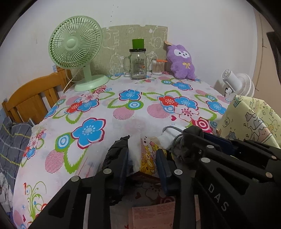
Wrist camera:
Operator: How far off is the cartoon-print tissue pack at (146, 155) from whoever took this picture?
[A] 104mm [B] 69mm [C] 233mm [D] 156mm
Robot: A
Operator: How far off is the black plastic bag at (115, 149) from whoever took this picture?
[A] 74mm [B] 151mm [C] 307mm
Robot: B
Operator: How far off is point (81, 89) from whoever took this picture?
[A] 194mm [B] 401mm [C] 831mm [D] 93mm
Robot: B
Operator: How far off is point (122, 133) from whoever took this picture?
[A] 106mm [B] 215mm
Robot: B
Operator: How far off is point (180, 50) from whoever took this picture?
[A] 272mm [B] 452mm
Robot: B
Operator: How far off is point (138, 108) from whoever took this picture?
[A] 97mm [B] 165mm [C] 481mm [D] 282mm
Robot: D
